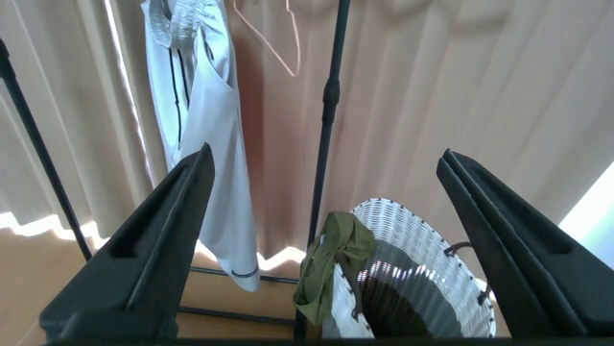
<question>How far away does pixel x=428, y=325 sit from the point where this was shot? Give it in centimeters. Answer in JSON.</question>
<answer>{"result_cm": 85.8}</answer>
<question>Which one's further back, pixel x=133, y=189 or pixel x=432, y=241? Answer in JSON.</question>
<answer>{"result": "pixel x=133, y=189"}</answer>
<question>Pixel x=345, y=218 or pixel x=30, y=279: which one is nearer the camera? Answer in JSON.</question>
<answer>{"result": "pixel x=345, y=218"}</answer>
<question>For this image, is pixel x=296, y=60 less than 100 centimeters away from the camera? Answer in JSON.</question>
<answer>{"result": true}</answer>
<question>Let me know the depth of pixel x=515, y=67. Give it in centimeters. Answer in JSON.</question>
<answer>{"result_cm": 76.6}</answer>
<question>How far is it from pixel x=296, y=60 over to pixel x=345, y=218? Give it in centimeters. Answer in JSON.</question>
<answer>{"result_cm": 40.5}</answer>
